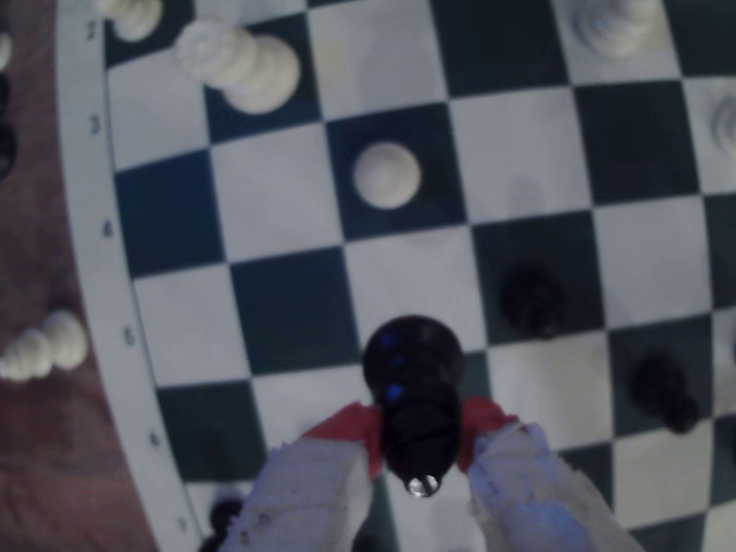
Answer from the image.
How far from the camera would you say the spot at column 377, row 28 is? Answer in metres.
Answer:
0.175
So how far away from us is the spot at column 684, row 46 in this picture? Answer in metres.
Answer:
0.163
Hey, which is nearer the camera, the spot at column 41, row 509 or the spot at column 621, row 289?
Answer:
spot at column 621, row 289
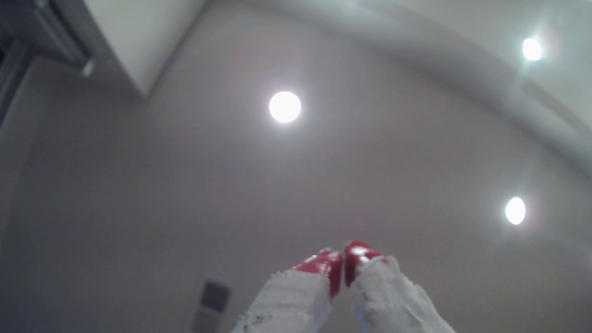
How far from the camera would you say the spot at column 136, row 256 is? Answer in metres.
Answer:
0.927
So how far away from us is the spot at column 213, row 76 in this picture? Answer in metres.
Answer:
1.036
Hey, which is nearer the camera, the spot at column 124, row 291 or the spot at column 349, row 63?
Answer:
spot at column 124, row 291
